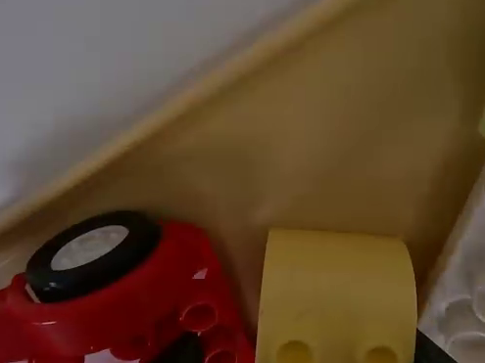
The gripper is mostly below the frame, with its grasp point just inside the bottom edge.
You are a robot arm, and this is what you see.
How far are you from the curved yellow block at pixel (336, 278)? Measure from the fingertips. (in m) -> About 0.027 meters.
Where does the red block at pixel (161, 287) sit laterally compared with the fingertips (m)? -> Left 0.028 meters.
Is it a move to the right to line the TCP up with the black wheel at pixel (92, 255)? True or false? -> False.
